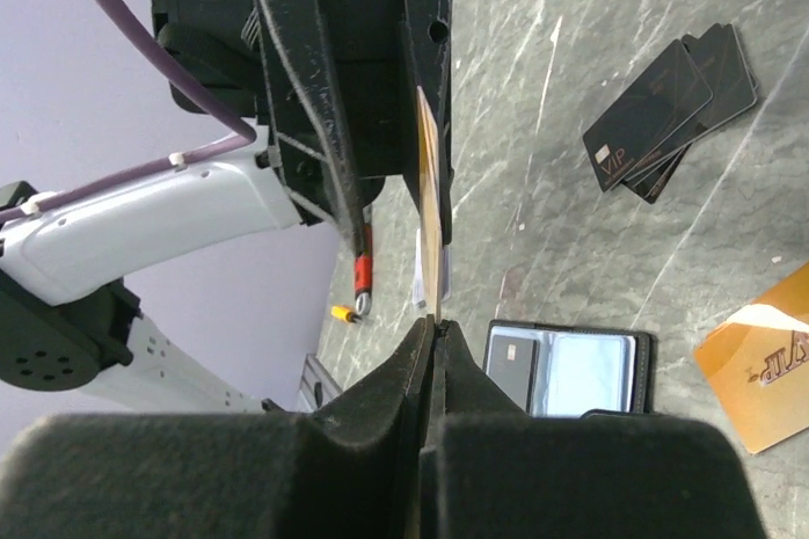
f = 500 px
Input: Along the viewing direction, how far away is the black VIP card at pixel (668, 93), in centimeters?
Output: 29.4
Input: how long is the black VIP card at pixel (668, 93)
(in centimeters)
Output: 8.3
Input: I'd like the distance from the camera to the orange-tan card marked VIP at pixel (797, 357). (in centimeters)
Output: 21.1
